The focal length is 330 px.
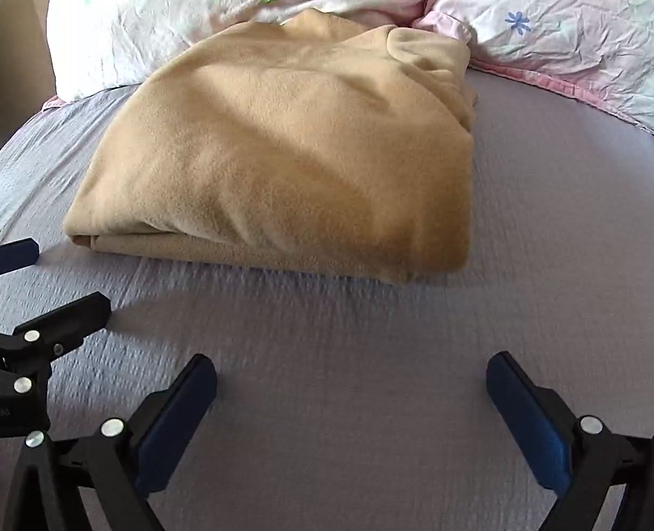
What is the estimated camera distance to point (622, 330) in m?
0.107

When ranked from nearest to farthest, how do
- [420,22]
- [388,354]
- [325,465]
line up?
[325,465] → [388,354] → [420,22]

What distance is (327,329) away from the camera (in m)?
0.123

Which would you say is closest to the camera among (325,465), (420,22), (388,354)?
(325,465)

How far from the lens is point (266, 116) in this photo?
124mm

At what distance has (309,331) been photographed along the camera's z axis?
12.2cm

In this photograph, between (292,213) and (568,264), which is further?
(568,264)

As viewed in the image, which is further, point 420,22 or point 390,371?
point 420,22

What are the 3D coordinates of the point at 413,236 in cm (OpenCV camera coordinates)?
(2.2, -0.8, 8.3)

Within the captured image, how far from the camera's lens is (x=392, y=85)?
0.354ft

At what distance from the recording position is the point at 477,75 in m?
0.267

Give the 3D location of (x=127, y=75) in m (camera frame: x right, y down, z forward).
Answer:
(-0.252, -0.233, 0.298)

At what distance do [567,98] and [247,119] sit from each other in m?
0.346

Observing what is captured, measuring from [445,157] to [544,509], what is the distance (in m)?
0.128

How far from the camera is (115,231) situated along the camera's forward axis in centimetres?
13.2

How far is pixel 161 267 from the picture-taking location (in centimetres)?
14.4

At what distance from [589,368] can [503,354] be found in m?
0.050

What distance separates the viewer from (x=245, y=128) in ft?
0.404

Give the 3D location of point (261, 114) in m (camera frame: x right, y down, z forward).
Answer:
(-0.028, -0.063, 0.126)

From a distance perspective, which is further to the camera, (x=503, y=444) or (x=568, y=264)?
(x=568, y=264)

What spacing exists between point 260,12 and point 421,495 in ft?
1.230

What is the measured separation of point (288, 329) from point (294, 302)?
0.012 metres

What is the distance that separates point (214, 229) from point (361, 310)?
0.063 meters
